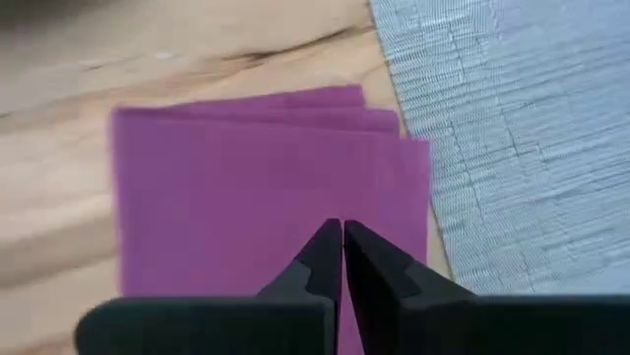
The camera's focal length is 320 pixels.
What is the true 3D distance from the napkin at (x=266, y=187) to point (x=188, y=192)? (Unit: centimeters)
3.4 centimetres
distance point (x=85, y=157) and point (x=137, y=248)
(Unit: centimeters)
4.5 centimetres
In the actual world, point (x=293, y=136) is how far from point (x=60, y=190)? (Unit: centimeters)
10.2 centimetres
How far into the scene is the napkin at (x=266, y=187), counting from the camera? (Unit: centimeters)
13.9 centimetres
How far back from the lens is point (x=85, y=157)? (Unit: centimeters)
13.6 centimetres
